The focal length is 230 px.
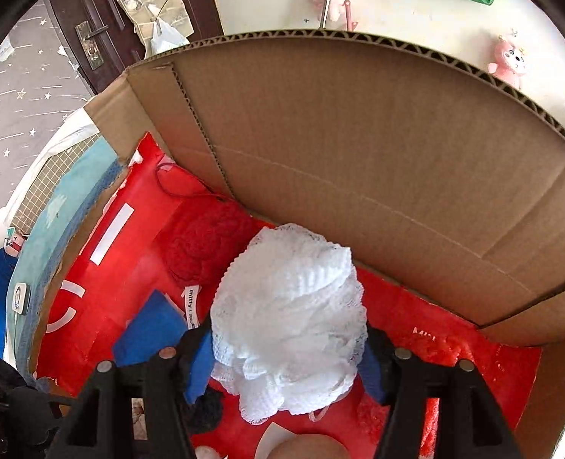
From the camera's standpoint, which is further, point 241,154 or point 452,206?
point 241,154

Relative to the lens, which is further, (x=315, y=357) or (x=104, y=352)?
(x=104, y=352)

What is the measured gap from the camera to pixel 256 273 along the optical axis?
0.312 ft

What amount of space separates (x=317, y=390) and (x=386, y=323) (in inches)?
3.16

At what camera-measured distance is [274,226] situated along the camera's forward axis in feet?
0.573

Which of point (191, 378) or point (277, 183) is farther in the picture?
point (277, 183)

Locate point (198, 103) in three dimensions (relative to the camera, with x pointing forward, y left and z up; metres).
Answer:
(0.104, 0.044, 0.067)

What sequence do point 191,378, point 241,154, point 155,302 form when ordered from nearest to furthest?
point 191,378, point 241,154, point 155,302

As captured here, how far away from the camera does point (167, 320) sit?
0.462 ft

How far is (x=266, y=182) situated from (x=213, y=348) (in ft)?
0.307

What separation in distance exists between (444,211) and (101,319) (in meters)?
0.245

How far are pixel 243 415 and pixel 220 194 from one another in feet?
0.513

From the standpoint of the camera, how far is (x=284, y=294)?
0.276ft

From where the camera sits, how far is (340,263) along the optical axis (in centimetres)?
8.9

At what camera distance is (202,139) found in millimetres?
132

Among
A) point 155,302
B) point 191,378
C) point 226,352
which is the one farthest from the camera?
point 155,302

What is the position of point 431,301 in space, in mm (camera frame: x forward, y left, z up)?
(128, -101, -47)

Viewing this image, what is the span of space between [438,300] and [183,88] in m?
0.197

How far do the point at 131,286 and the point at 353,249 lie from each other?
0.572 ft

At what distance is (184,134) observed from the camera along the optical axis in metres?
0.138

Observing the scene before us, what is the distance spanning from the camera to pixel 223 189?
0.580 ft

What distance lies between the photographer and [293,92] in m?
0.072

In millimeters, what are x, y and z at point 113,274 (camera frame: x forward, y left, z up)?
(157, 144, -35)
